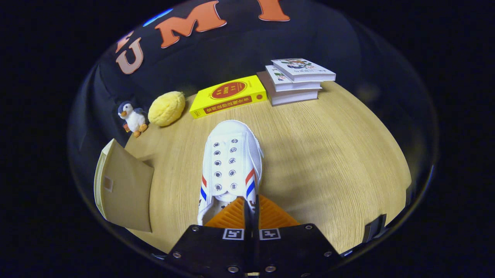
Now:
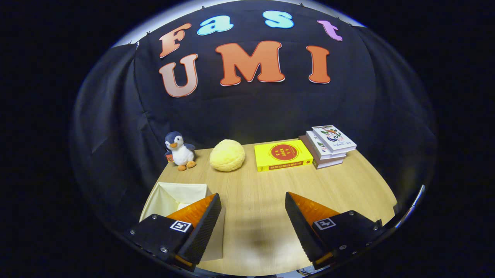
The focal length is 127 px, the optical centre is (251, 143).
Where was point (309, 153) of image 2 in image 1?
[262, 86]
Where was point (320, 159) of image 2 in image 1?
[276, 91]
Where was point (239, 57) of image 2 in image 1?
[175, 23]
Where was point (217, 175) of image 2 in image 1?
[159, 132]
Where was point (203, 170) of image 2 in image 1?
[151, 130]
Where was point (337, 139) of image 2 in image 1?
[303, 67]
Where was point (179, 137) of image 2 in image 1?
[127, 105]
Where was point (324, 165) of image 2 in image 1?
[285, 100]
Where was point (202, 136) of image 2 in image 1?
hidden
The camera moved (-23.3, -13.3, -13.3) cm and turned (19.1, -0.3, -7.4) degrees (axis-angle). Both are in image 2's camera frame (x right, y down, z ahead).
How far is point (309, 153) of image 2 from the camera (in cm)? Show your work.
Same point in image 1: (262, 86)
Lens distortion: too large to triangulate
Estimated depth ≈ 59.5 cm
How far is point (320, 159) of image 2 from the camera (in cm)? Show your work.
Same point in image 1: (276, 91)
Lens distortion: too large to triangulate
Estimated depth ≈ 53.8 cm
